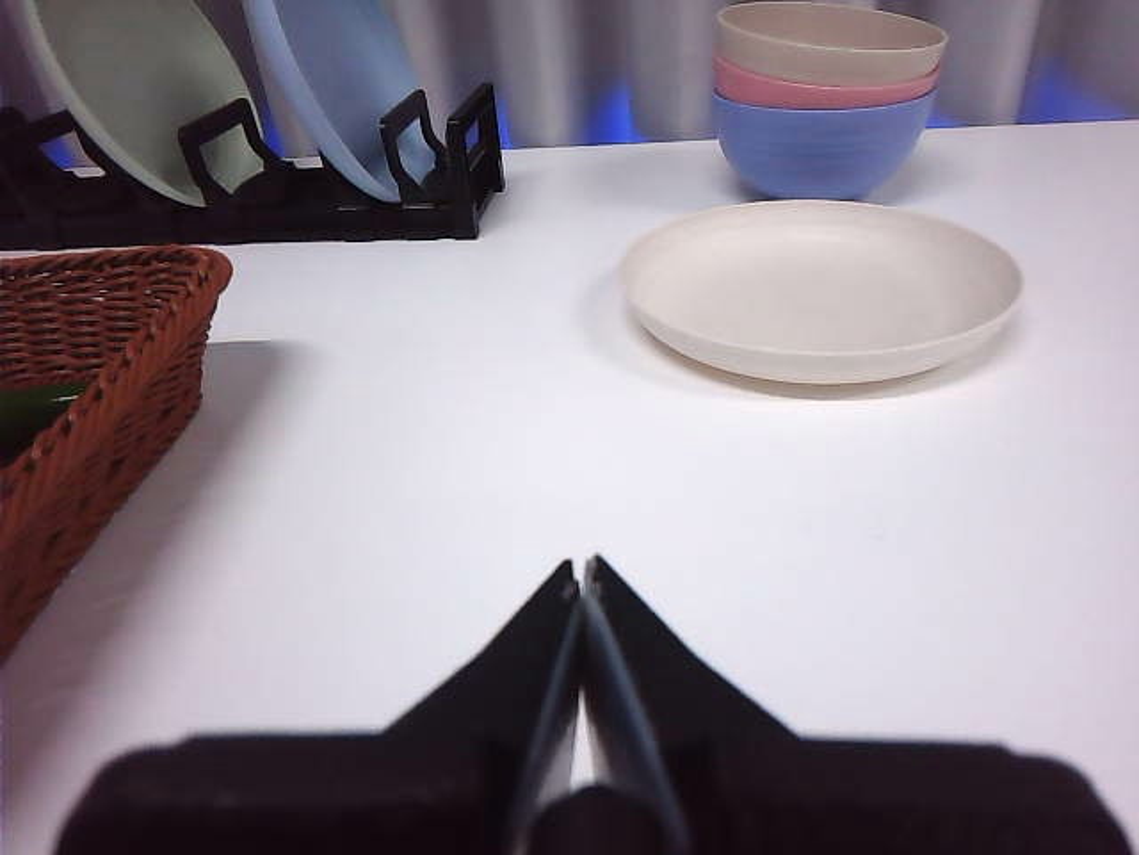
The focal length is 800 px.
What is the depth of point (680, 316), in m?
0.44
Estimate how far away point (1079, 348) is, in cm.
39.4
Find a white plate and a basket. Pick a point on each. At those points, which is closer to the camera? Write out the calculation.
White plate: at (792, 293), depth ≈ 45.2 cm
Basket: at (113, 321), depth ≈ 38.8 cm
Depths: 38.8 < 45.2
Answer: basket
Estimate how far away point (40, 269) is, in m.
0.38
